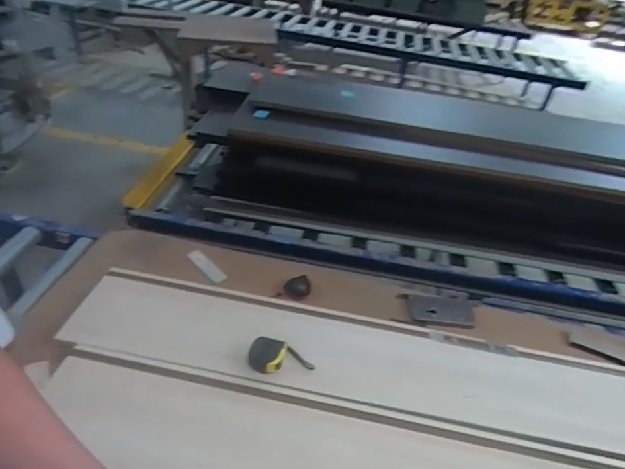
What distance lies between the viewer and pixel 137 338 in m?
1.07

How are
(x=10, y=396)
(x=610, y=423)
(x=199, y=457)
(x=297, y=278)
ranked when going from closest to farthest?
(x=10, y=396) → (x=199, y=457) → (x=610, y=423) → (x=297, y=278)

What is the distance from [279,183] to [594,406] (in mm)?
1091

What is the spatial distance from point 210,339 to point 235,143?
703mm

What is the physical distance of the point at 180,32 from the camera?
2492 mm

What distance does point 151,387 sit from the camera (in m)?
0.93

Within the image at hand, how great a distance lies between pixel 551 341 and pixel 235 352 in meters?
0.83

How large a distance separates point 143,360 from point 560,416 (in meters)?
0.94

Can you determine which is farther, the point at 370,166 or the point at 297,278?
the point at 370,166

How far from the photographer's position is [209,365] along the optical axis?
1011 mm

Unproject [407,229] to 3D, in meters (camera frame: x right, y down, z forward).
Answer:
(0.329, -0.019, 1.548)

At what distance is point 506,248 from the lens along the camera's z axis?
150.7 cm

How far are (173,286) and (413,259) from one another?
0.78 metres

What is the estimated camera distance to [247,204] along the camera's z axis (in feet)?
5.13

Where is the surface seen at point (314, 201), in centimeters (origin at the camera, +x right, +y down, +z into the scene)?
(0.8, -11.8, 159.8)

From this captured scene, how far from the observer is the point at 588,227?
4.711ft

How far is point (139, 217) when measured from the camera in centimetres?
159.7

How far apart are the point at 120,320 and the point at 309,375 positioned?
1.581ft

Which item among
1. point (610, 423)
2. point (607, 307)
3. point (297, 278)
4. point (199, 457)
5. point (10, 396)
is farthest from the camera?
point (607, 307)

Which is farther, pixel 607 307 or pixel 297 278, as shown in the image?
pixel 607 307

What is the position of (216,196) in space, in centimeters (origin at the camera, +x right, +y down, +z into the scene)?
(-34.4, -13.6, 161.9)

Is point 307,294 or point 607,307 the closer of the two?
point 307,294

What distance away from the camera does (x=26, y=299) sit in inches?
48.98
